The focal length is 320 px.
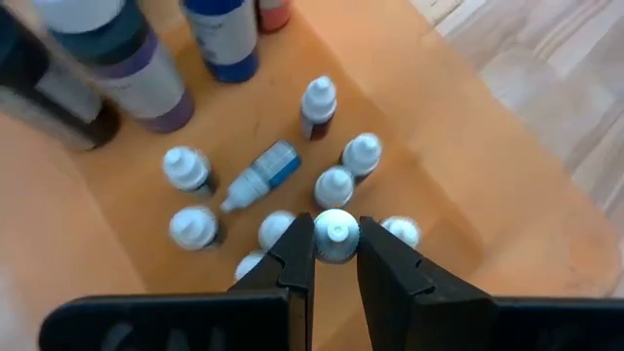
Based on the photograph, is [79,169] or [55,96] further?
[79,169]

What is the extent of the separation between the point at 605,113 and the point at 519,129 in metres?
0.07

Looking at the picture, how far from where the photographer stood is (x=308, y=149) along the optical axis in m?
0.19

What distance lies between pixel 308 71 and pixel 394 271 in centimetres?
16.1

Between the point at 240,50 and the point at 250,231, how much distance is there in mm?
98

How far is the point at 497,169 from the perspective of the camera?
0.651 feet

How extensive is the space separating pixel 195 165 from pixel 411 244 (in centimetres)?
10.3

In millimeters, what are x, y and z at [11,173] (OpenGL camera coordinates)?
(-165, 3, -170)

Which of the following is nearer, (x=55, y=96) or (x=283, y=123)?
(x=55, y=96)

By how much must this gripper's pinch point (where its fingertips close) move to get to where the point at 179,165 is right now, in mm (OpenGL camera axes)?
(-68, 25, -26)

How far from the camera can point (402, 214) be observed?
18.4 cm

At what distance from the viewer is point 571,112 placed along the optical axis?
213mm

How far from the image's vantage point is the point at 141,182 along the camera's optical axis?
0.17 meters

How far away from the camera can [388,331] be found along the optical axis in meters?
0.07

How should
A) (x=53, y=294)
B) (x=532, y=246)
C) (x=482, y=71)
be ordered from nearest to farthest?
(x=53, y=294) < (x=532, y=246) < (x=482, y=71)

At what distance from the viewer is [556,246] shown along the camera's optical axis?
0.19 meters

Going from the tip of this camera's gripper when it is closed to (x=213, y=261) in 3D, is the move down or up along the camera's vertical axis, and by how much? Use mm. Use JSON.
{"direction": "down", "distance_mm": 26}

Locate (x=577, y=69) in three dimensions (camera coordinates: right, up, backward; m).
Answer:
(0.187, 0.077, -0.222)

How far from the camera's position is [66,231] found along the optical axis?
0.17 m

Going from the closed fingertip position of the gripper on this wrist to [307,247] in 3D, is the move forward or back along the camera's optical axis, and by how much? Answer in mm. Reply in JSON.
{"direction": "back", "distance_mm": 30}

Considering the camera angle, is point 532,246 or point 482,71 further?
point 482,71

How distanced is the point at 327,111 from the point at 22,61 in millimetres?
122

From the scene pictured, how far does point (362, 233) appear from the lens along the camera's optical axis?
92mm

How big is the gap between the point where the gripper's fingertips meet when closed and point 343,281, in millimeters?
73

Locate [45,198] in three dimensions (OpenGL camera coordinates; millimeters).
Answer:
(-146, -11, -169)

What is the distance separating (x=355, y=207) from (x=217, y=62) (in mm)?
111

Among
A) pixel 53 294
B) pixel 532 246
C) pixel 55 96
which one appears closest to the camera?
pixel 55 96
